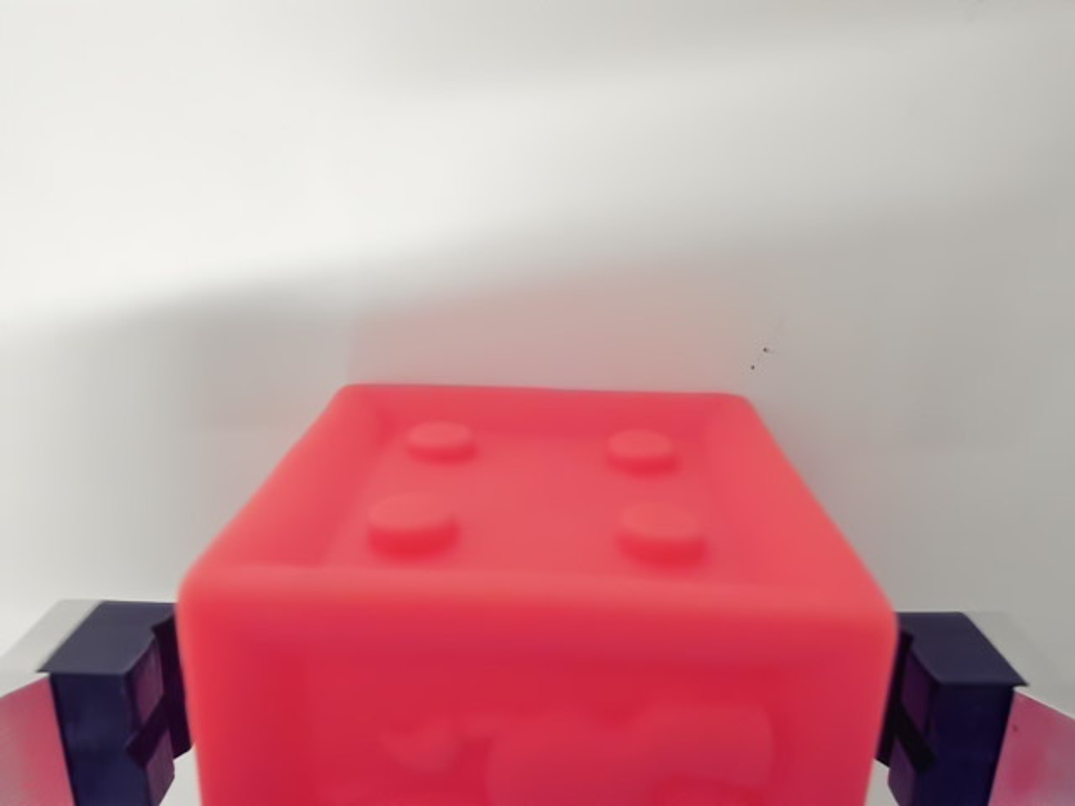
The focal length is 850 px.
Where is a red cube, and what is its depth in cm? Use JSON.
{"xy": [487, 596], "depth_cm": 6.7}
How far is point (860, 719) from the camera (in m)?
0.070
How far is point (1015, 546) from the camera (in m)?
0.119
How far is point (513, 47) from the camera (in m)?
0.101
